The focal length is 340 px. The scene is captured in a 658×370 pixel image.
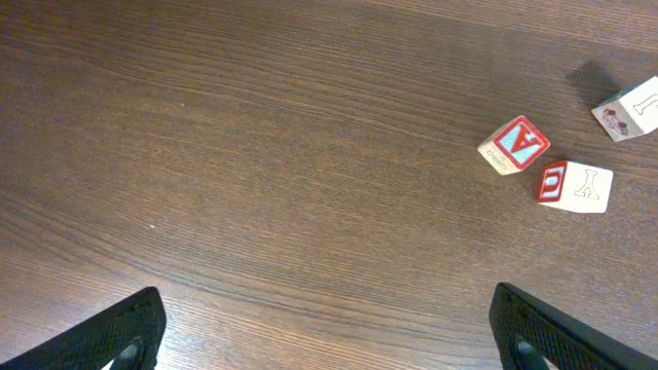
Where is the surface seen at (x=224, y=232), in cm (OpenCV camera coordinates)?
(-8.8, 3.9, 27.9)

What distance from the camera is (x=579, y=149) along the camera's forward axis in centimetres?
26.3

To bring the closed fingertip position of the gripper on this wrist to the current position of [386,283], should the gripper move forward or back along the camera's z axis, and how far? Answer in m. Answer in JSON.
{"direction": "forward", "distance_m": 0.171}

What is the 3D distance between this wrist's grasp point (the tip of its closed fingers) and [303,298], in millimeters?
185

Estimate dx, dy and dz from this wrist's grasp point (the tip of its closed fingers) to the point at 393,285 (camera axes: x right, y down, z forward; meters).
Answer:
(0.051, 0.045, 0.170)

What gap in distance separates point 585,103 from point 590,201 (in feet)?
0.291

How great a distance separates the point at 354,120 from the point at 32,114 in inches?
11.52

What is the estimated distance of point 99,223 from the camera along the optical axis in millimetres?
288

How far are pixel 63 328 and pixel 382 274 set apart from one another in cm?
27.6

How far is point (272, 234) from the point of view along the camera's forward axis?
27.6cm

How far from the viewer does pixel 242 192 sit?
0.281 m

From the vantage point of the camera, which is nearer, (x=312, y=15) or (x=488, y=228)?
(x=488, y=228)

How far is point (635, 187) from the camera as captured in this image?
257 millimetres

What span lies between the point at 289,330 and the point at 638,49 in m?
0.360

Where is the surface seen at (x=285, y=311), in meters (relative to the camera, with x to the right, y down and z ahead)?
(-0.036, 0.102, 0.270)

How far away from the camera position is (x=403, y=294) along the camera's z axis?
0.264 meters

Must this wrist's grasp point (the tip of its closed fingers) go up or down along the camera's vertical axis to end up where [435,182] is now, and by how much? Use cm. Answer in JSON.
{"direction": "up", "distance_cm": 3.7}

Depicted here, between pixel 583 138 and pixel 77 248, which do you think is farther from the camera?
pixel 77 248

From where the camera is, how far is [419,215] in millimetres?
268

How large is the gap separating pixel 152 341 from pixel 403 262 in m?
0.208

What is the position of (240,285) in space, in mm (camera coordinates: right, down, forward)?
(-74, 82, 275)

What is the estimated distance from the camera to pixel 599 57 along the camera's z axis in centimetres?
26.7

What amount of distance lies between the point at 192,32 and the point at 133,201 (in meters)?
0.159

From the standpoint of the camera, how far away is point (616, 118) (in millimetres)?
244
